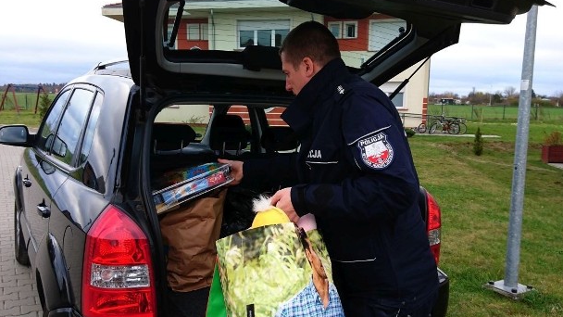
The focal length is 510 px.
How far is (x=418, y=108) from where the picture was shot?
30.5 meters

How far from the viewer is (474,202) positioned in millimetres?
8275

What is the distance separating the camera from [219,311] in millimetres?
1705

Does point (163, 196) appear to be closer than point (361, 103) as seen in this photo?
No

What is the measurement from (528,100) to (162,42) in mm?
3063

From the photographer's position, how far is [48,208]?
2.75 metres

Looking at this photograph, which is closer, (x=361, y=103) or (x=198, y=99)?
(x=361, y=103)

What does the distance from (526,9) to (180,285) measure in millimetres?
2051

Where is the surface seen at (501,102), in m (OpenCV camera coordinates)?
(25.03, -6.37, 58.41)

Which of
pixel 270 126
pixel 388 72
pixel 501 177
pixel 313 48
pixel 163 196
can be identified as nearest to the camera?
pixel 313 48

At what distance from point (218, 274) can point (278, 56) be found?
52.9 inches

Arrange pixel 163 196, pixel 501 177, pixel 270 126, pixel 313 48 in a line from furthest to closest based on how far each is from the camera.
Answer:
pixel 501 177 > pixel 270 126 > pixel 163 196 > pixel 313 48

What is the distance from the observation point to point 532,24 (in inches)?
154

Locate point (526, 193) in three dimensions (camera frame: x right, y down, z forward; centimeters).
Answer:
(451, 64, 944)

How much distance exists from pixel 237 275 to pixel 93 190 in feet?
3.21

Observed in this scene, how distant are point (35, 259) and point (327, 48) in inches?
86.6

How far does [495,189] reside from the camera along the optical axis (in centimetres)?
969

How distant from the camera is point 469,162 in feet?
46.1

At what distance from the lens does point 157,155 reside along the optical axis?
359 cm

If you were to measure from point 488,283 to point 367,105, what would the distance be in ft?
10.9

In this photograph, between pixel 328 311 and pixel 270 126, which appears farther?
pixel 270 126

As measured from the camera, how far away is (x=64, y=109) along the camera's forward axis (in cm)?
363

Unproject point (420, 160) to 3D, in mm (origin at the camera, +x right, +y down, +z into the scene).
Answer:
(3780, 64, 13878)
